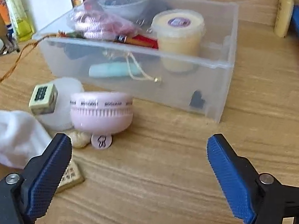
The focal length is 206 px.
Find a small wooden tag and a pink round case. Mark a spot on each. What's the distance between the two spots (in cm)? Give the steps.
Small wooden tag: at (72, 176), depth ≈ 16.7 cm
Pink round case: at (101, 111), depth ≈ 17.1 cm
Offset across the image ≈ 6.8 cm
Depth offset = 17.1 - 16.7 = 0.4 cm
Straight-line distance = √(offset across the image² + depth offset²) = √(6.8² + 0.4²) = 6.8 cm
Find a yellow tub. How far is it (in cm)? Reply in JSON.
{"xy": [178, 36], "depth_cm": 22.5}
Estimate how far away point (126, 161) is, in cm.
18.7
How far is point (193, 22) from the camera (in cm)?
24.1
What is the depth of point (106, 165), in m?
0.185
